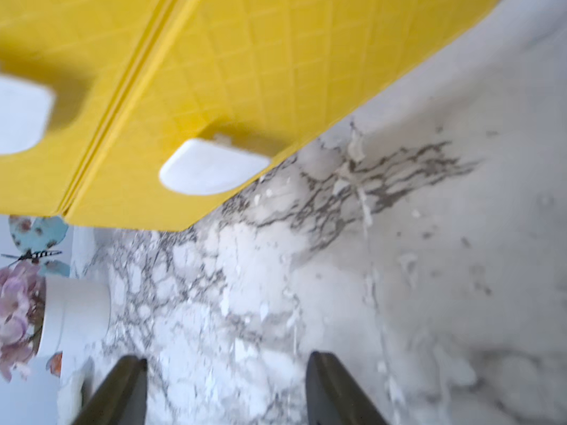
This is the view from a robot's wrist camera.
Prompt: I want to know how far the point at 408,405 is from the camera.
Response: Somewhere near 114 millimetres.

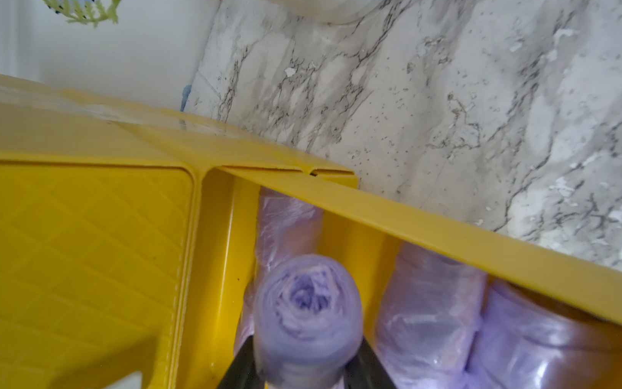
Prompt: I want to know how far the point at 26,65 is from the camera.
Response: Somewhere near 232 millimetres.

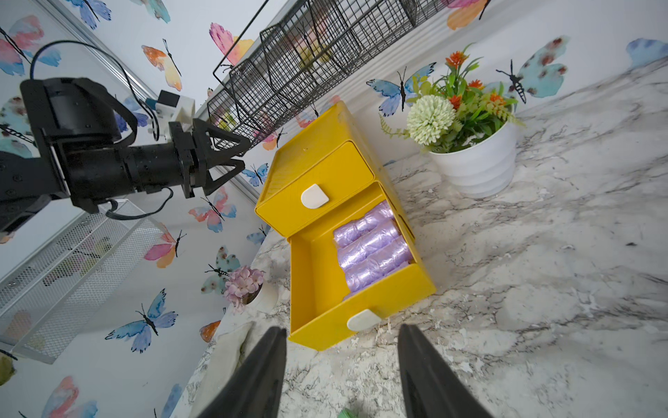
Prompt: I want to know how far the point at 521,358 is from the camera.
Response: Somewhere near 251 millimetres.

